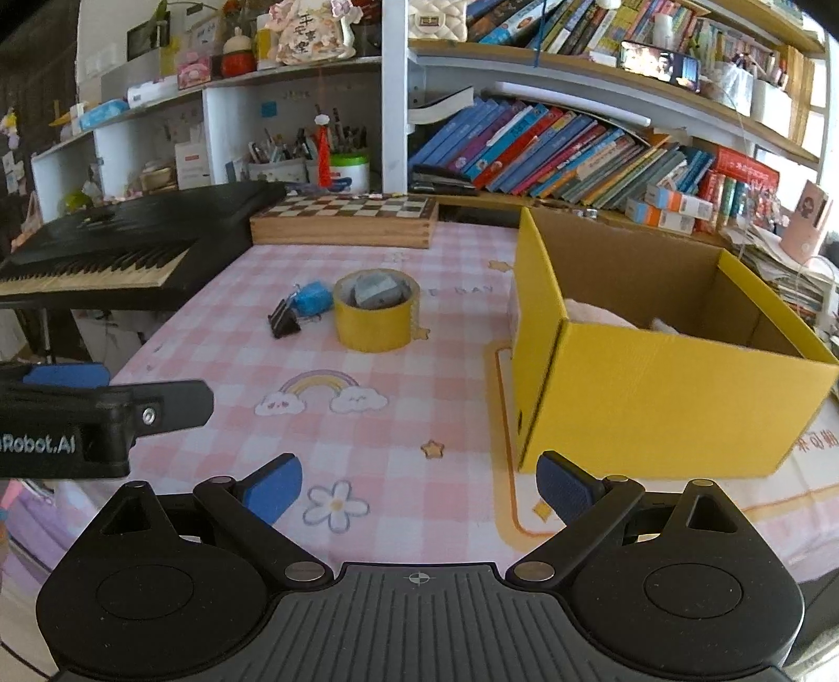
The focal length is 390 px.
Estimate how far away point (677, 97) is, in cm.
47.6
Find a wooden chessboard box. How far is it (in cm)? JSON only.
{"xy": [344, 221], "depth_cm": 53.3}
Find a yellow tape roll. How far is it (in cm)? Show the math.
Pixel: (375, 313)
Opposite edges: (334, 312), (418, 309)
Apparent size = sqrt((418 - 334)**2 + (312 - 309)**2) = 84 px
Physical size ~ 7.4 cm
Distance = focal length * physical size / apparent size = 390 * 7.4 / 84 = 34.4 cm
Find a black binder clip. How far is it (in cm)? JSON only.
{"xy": [283, 319], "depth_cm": 36.2}
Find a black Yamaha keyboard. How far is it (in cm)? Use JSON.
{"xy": [105, 252], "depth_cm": 54.5}
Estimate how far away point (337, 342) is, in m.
0.358
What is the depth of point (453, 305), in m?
0.417
